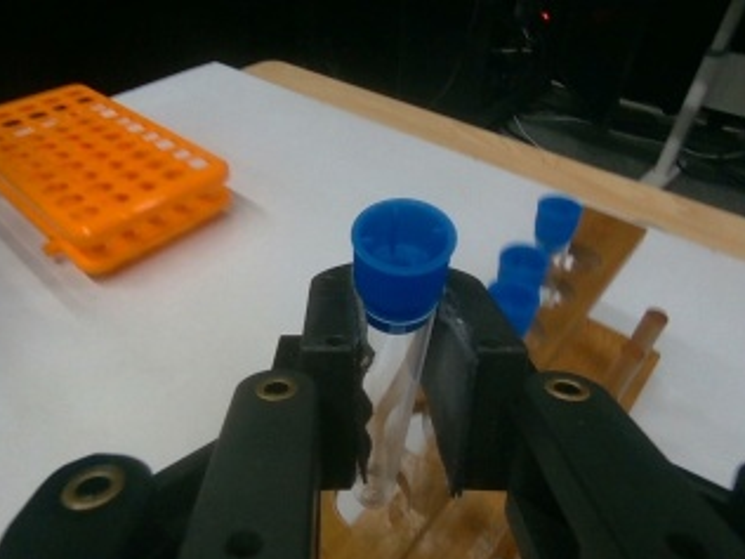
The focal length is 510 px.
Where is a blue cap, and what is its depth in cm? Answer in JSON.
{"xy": [401, 229], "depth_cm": 7.3}
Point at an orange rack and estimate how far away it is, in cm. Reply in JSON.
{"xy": [111, 182], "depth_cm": 36.3}
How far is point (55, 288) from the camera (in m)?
0.351
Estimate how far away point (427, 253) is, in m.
0.072
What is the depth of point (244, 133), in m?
0.523
